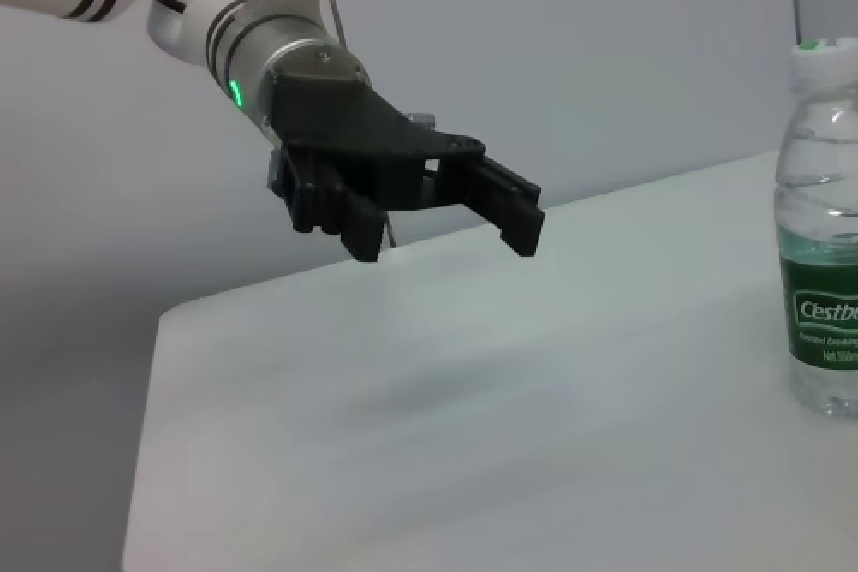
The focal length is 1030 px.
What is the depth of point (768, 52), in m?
0.950
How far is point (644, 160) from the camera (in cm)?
95.0
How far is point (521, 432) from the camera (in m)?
0.550
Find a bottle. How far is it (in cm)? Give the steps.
Position in the image: (841, 250)
Edges: (827, 41), (856, 416)
Size in the image = sqrt((856 - 827)^2 + (416 - 41)^2) = 376 px
Real size: about 18.2 cm
Depth = focal length * real size / size in the image = 1030 * 18.2 / 376 = 49.9 cm
